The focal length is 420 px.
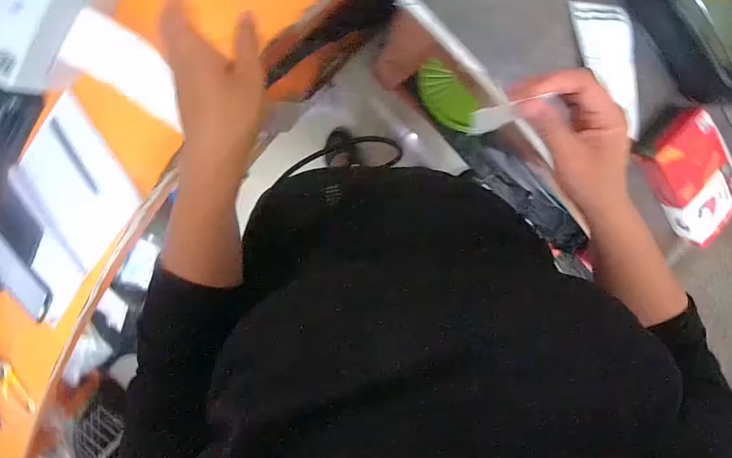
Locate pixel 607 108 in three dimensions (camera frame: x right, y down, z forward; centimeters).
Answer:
(16.5, -8.3, 24.4)

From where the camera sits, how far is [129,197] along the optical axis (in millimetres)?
468

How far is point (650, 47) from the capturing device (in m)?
0.416

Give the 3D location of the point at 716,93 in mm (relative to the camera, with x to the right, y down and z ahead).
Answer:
(512, -202, 431)

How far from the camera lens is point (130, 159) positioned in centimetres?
44.1

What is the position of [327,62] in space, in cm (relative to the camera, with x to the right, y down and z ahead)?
(-11.2, -44.2, 105.5)

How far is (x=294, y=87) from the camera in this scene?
1.023 metres

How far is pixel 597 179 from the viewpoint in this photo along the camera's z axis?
260mm

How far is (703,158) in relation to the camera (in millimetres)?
403

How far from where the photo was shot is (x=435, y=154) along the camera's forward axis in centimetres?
123.0

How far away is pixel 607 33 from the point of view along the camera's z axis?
1.845 feet

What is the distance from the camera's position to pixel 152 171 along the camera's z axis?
0.449 metres
